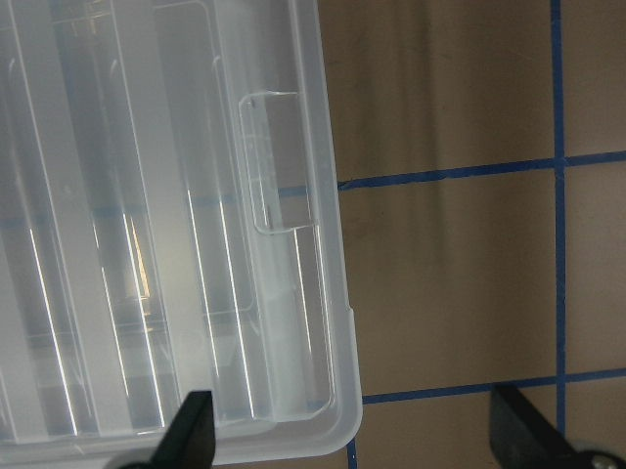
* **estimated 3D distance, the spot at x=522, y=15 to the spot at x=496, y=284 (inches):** 10.7
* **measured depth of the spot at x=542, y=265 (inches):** 19.1
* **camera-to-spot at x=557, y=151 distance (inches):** 18.2
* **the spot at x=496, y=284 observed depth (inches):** 19.2
